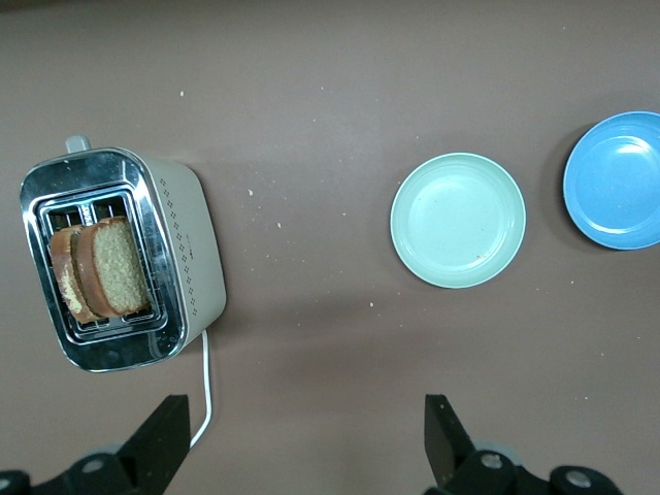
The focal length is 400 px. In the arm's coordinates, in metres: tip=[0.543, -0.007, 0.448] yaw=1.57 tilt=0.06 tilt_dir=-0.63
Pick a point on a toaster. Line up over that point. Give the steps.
Toaster: at (86, 186)
Spot straight below the gripper: (337, 251)
Error right in the picture ≈ -0.267 m
Error up in the picture ≈ 0.101 m
Picture right, in the arm's axes = (cos(yaw), sin(yaw)) = (cos(1.57), sin(1.57)) = (0.001, 1.000)
Picture up, in the arm's axes = (-sin(yaw), cos(yaw)) = (-1.000, 0.001)
Move = error right * picture right + error up * picture up = -0.267 * (0.001, 1.000) + 0.101 * (-1.000, 0.001) = (-0.101, -0.267) m
Goal = tip + move = (0.543, -0.007) + (-0.101, -0.267) = (0.442, -0.274) m
Length of the move = sqrt((-0.101)^2 + (-0.267)^2) = 0.285 m
Lined up to begin with (within 0.02 m)? 0.285 >= 0.02, so no
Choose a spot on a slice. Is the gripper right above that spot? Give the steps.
Slice: at (110, 272)
Spot straight below the gripper: (337, 251)
Error right in the picture ≈ -0.232 m
Error up in the picture ≈ 0.010 m, after correcting for the viewing angle (in raw pixels, the point is below the landing spot)
Picture right, in the arm's axes = (cos(yaw), sin(yaw)) = (cos(1.57), sin(1.57)) = (0.001, 1.000)
Picture up, in the arm's axes = (-sin(yaw), cos(yaw)) = (-1.000, 0.001)
Move = error right * picture right + error up * picture up = -0.232 * (0.001, 1.000) + 0.010 * (-1.000, 0.001) = (-0.010, -0.232) m
Goal = tip + move = (0.543, -0.007) + (-0.010, -0.232) = (0.533, -0.239) m
Length of the move = sqrt((-0.010)^2 + (-0.232)^2) = 0.232 m
Lined up (within 0.02 m)? 0.232 >= 0.02, so no
